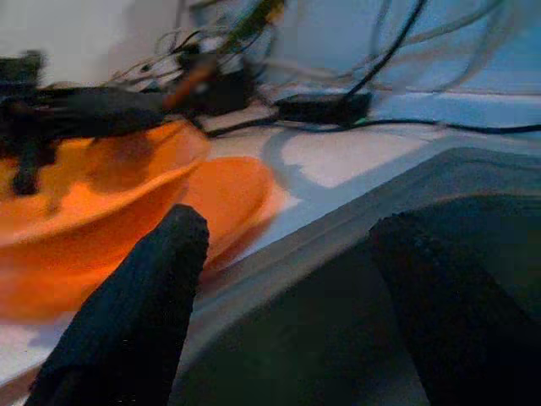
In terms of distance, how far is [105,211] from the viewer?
0.516ft

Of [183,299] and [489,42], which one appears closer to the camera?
[183,299]

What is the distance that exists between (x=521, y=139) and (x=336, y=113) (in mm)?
217

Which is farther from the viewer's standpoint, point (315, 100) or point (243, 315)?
point (315, 100)

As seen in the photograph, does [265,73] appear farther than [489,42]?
Yes

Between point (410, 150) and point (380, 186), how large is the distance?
8.2 cm

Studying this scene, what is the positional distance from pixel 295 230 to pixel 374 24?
12.57 inches

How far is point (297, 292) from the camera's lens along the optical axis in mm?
207

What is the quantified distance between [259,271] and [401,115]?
1.104 ft

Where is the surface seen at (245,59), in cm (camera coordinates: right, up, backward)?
(-4.8, 27.0, -64.7)

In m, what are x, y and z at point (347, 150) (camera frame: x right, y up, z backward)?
(0.084, 0.054, -0.368)

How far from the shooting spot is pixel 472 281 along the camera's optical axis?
0.07 meters

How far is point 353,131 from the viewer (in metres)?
0.42

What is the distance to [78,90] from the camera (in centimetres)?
21.5

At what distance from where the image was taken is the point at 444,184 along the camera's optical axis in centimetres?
28.7

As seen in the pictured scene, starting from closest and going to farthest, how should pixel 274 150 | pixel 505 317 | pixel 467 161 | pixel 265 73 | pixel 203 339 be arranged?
pixel 505 317, pixel 203 339, pixel 467 161, pixel 274 150, pixel 265 73

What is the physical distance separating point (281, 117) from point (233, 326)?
1.301ft

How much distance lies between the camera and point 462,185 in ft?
0.94

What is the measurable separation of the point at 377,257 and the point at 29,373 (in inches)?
6.22

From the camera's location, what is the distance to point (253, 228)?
24.9 centimetres

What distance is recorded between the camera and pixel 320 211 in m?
0.26

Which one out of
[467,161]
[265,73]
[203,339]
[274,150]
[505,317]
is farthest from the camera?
[265,73]

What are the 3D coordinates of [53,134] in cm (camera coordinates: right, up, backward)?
(-13.3, 4.0, -20.5)
